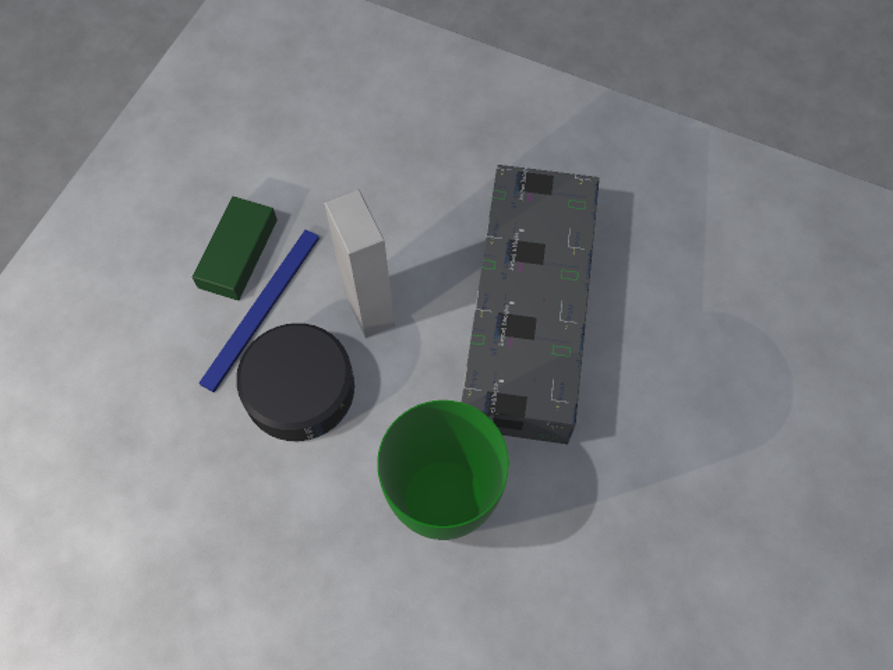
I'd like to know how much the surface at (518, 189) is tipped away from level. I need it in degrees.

0°

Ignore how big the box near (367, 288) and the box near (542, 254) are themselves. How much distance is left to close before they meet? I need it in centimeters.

6.3 cm

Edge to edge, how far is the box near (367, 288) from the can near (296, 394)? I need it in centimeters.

2.2 cm

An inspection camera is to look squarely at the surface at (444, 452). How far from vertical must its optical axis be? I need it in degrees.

72°

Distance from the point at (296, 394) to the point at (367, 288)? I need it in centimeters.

9.4 cm

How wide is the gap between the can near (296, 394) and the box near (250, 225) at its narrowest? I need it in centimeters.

5.0 cm

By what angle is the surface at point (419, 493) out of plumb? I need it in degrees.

90°

